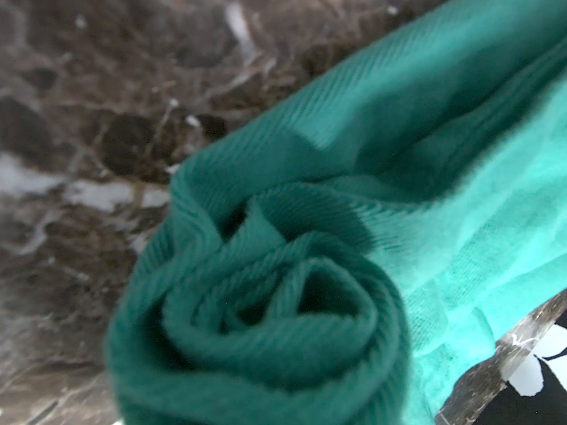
The range from the camera to pixel (103, 48) is 48 millimetres.
The estimated depth of pixel (416, 94) from the camera is 74 millimetres.
Pixel (55, 248) is at a depth of 59 millimetres.
Out of pixel (10, 308) and pixel (546, 398), the one further from the camera is pixel (546, 398).
Measured from the camera, pixel (416, 8) is 75 millimetres away.
Measured point to point, pixel (55, 248) and pixel (103, 48) are 41 millimetres apart.
